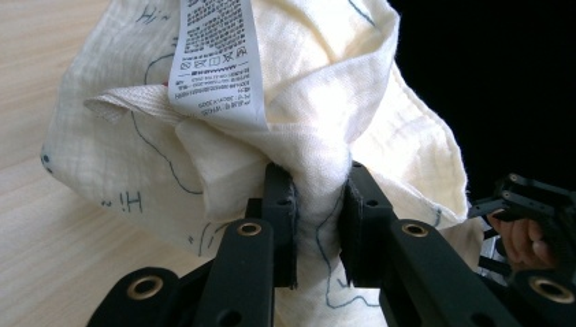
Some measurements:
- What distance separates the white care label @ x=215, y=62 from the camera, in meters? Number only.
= 0.110
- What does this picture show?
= A black two-jawed gripper is pinching a bunched-up cream cloth with blue markings above a light wooden surface, with part of a hand and another black mechanism at the right.
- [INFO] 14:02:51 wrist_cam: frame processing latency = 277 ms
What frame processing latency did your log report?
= The log reported a frame processing latency of 277 ms.
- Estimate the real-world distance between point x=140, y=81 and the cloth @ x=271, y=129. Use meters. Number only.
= 0.065
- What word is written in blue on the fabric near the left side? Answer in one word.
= Hi
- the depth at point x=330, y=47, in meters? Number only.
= 0.117
